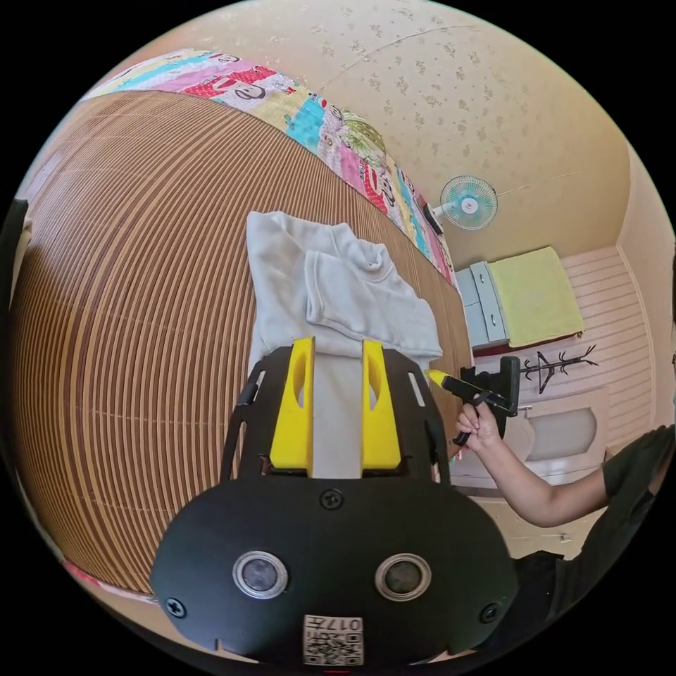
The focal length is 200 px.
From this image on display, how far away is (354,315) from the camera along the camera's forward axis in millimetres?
299

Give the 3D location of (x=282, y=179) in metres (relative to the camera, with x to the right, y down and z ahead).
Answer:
(-0.100, -0.281, 0.259)

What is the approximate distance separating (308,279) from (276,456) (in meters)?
0.22

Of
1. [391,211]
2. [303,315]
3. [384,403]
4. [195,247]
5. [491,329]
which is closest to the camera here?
[384,403]

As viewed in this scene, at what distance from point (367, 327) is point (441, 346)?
16.20 inches

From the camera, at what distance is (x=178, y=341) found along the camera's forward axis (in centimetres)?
14.2

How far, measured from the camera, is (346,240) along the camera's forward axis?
1.057 feet

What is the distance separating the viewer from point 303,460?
0.199 ft

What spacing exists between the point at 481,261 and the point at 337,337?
2.11 metres

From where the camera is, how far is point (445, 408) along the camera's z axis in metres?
0.54

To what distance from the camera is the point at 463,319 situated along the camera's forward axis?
2.934 feet

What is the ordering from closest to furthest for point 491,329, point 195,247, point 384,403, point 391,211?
point 384,403 < point 195,247 < point 391,211 < point 491,329

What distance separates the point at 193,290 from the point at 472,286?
2.10 m

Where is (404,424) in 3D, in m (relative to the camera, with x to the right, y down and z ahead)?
(0.025, 0.032, 0.073)

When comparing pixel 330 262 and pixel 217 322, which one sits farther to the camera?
pixel 330 262

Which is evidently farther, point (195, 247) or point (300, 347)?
point (195, 247)

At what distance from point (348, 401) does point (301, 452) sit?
0.22 m

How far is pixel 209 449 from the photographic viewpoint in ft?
0.47

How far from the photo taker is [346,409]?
10.73 inches

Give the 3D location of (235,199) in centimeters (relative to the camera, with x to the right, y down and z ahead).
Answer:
(-13.8, -19.0, 19.7)

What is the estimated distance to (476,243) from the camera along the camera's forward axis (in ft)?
4.61

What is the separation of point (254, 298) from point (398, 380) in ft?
0.60

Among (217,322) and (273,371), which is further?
(217,322)
